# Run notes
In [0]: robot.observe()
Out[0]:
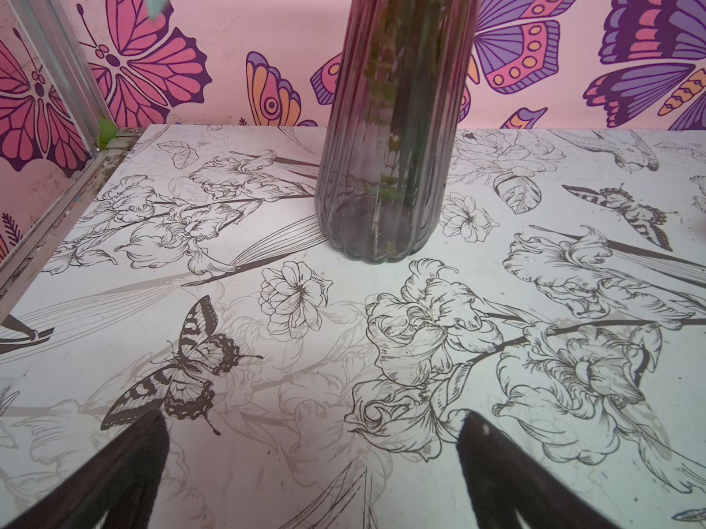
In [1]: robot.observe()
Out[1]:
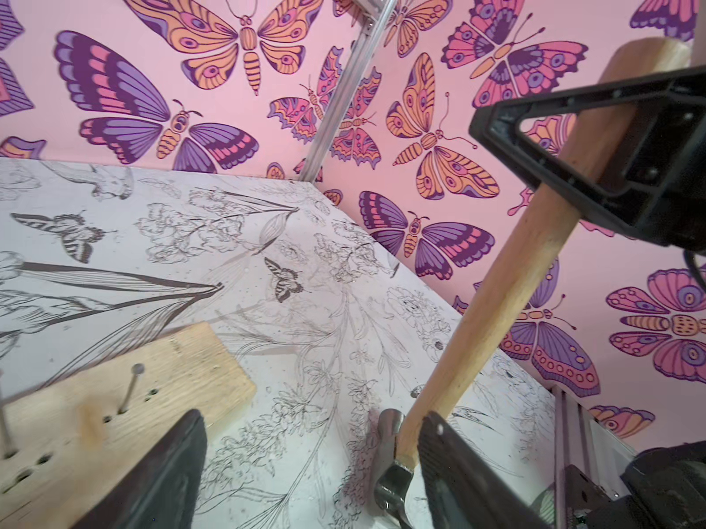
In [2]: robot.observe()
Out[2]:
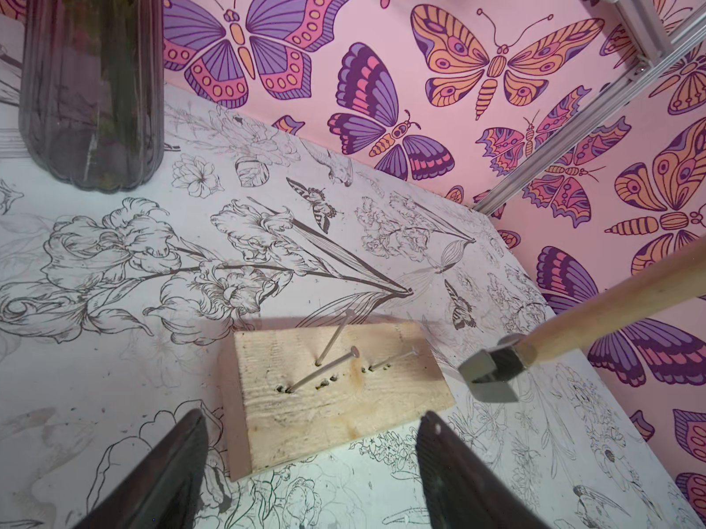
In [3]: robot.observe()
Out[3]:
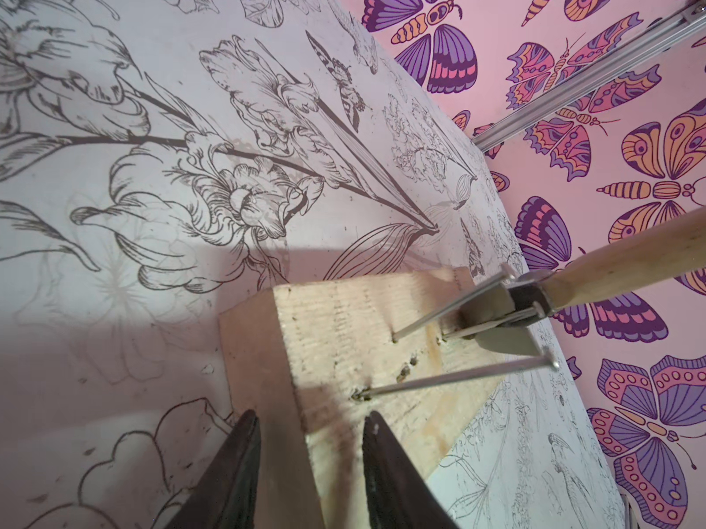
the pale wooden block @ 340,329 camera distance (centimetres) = 11.5
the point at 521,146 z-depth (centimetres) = 77.1
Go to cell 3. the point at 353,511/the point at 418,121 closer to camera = point at 353,511
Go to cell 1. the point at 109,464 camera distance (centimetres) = 15.7
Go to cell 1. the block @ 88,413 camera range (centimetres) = 16.7
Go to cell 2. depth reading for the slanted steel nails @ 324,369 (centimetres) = 22.1
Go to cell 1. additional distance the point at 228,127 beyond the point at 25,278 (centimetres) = 35.1
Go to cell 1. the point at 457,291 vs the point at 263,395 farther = point at 457,291
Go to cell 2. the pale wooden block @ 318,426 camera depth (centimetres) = 19.7
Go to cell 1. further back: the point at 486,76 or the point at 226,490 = point at 486,76
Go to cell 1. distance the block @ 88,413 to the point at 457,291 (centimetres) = 67.7
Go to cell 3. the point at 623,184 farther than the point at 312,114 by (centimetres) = 43.1
